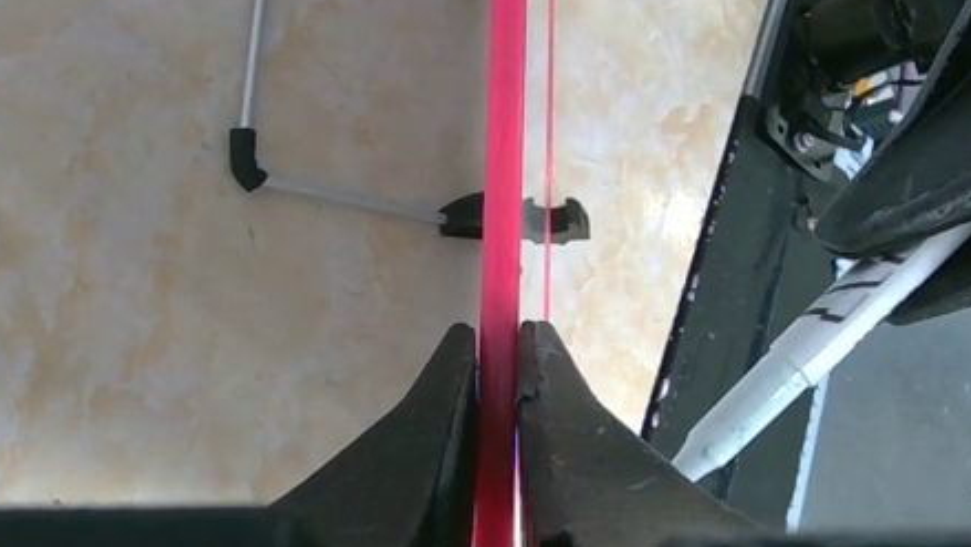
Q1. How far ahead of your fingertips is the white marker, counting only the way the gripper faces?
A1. Approx. 1.1cm

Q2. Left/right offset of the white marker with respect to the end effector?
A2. Right by 6.0cm

